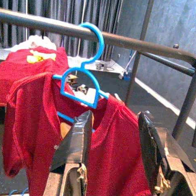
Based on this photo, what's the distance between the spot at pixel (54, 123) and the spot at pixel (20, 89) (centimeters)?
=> ~10.5 centimeters
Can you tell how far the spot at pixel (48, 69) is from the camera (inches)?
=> ~49.2 inches
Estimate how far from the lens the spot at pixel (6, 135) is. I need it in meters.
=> ~0.386 meters
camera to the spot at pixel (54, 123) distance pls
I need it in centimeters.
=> ~31.7 centimeters
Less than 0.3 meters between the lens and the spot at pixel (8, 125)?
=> nope
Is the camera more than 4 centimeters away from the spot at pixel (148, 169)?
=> yep
